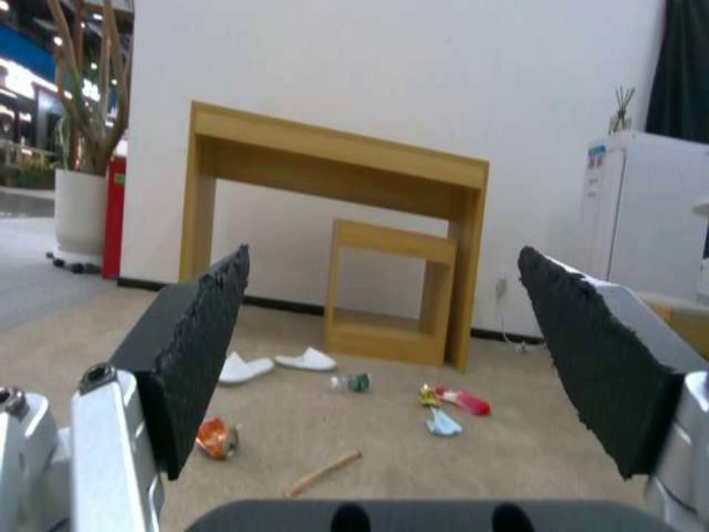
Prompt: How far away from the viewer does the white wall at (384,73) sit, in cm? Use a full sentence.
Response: The camera is separated from the white wall at (384,73) by 218.8 centimeters.

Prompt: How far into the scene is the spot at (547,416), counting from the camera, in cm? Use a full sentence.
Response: The spot at (547,416) lies at roughly 140.4 centimeters from the camera.

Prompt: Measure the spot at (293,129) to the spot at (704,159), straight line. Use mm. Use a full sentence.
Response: The spot at (293,129) and the spot at (704,159) are 2056 millimeters apart.

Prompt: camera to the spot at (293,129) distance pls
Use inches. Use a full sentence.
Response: Measured from the camera, the spot at (293,129) is 61.5 inches away.

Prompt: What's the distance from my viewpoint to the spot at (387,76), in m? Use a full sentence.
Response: The spot at (387,76) sits 2.191 meters from the camera.

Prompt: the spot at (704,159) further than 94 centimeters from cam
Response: yes

